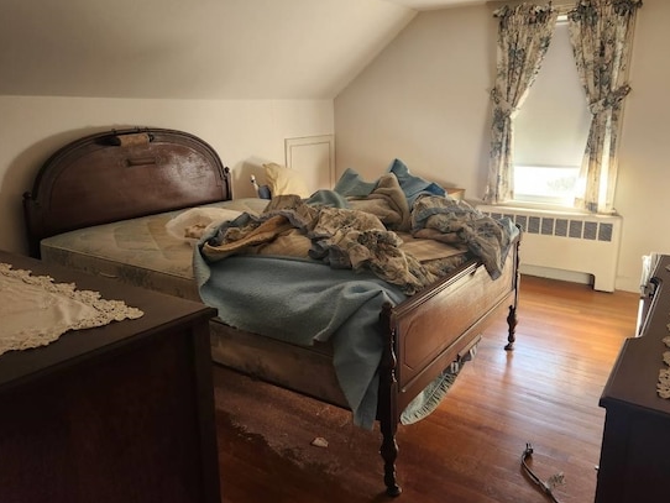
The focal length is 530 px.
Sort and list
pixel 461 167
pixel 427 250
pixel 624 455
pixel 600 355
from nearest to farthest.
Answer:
pixel 624 455 → pixel 427 250 → pixel 600 355 → pixel 461 167

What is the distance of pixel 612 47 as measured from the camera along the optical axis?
153 inches

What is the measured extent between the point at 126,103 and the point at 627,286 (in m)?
4.12

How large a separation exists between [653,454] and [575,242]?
11.8ft

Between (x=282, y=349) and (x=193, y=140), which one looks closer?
(x=282, y=349)

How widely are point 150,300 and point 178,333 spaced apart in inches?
6.5

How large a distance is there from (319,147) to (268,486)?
3917mm

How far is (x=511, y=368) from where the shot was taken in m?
2.97

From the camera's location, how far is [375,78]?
5.19 meters

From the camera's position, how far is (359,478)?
2.10 meters

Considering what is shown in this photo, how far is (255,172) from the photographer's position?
472 cm

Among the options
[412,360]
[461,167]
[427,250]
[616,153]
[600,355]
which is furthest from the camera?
[461,167]

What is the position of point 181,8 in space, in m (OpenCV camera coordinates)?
(-0.91, -1.45, 3.14)

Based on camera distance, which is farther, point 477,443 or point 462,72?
point 462,72

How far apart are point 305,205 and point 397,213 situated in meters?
0.63

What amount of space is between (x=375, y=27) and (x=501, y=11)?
1.06 meters

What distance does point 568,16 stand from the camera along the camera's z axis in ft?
13.2

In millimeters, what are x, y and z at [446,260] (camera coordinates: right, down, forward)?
(522, 40, 2435)

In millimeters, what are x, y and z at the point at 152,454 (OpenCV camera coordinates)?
(-435, 484, 1271)

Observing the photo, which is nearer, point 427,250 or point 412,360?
point 412,360

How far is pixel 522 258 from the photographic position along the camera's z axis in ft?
15.1

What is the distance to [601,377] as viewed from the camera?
113 inches

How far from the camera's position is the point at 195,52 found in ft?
11.9
